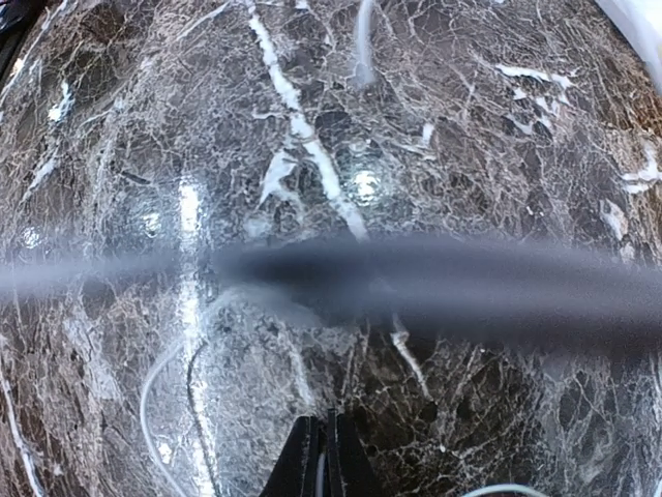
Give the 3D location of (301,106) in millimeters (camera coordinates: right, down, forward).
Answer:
(-7, -54, 127)

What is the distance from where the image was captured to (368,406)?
0.321 feet

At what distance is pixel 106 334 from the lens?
110mm

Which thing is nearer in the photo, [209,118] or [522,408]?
[522,408]

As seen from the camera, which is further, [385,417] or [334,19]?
[334,19]

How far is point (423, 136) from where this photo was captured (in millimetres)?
119

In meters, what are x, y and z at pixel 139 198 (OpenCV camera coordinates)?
(-0.070, -0.020, 0.124)

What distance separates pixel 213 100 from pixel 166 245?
6.2cm

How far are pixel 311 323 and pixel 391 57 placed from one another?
4.30 inches

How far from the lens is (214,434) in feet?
0.325

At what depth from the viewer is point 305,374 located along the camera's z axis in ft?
0.335

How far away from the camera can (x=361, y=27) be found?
13.7cm

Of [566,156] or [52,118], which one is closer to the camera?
[566,156]

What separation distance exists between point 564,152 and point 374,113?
7.7 centimetres

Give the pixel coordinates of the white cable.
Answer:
(147, 383)

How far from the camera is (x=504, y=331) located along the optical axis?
99 mm

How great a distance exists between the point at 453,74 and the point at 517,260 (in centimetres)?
7.9

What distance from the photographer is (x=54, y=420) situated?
10.3 centimetres
